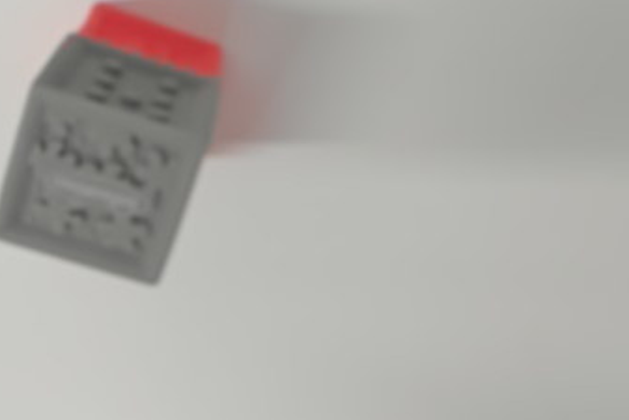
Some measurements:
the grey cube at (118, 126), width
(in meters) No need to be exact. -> 0.05 m
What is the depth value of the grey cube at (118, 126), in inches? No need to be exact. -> 11 in
